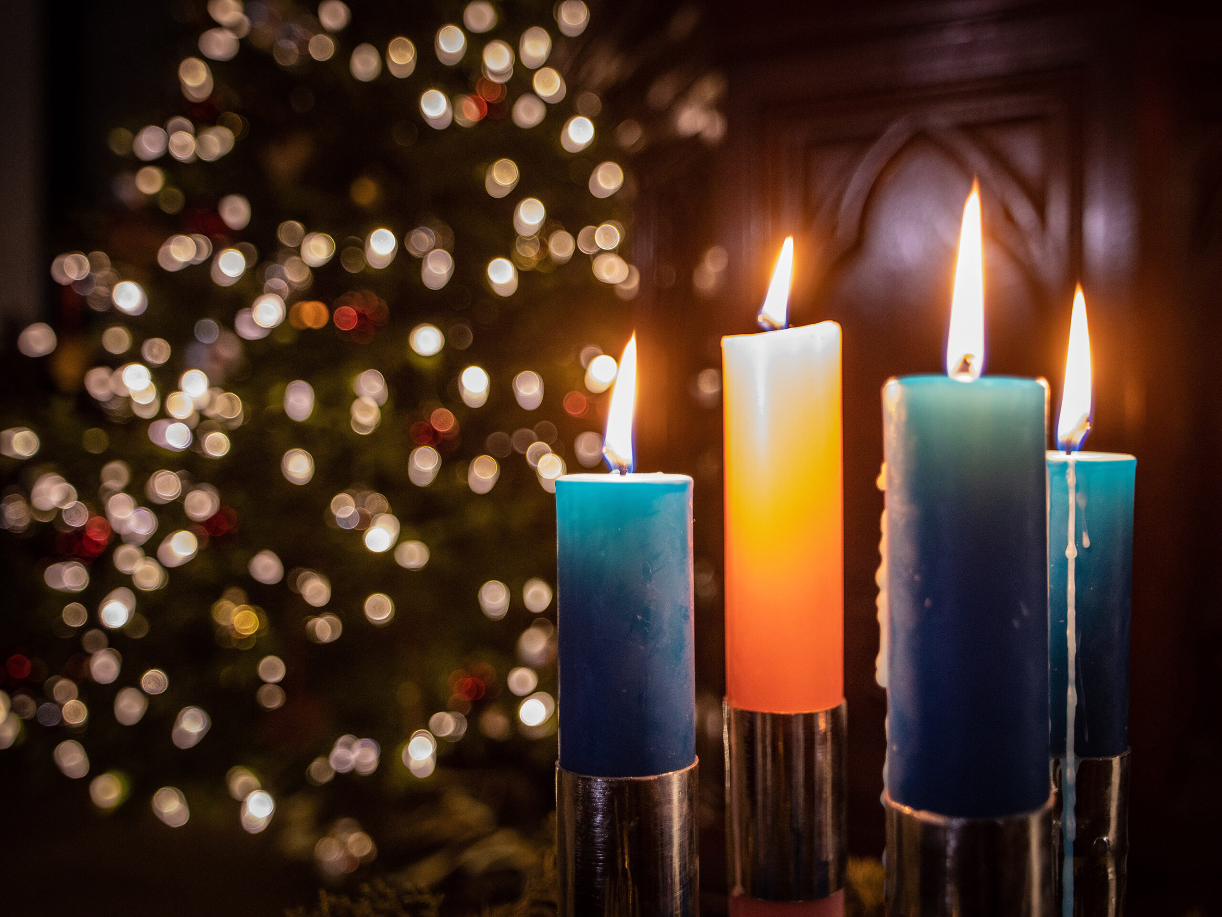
Quick question, how long is the lit candle located at 965,574?
1) 6.8 inches 2) 13.8 inches
=> 1) 6.8 inches
Estimate how far from the lens the lit candle located at 965,574 is.
1) 20.2 inches 2) 10.8 inches
=> 2) 10.8 inches
I'd like the real length of the white and orange candle located at 784,510, please.
1) 3.1 inches 2) 6.7 inches
=> 2) 6.7 inches
